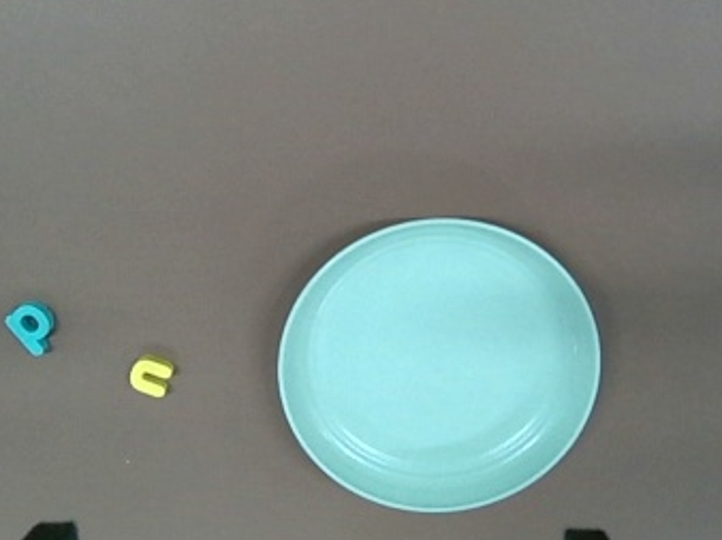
Can you estimate how wide the blue plate at pixel (443, 344) actually is?
19.7 centimeters

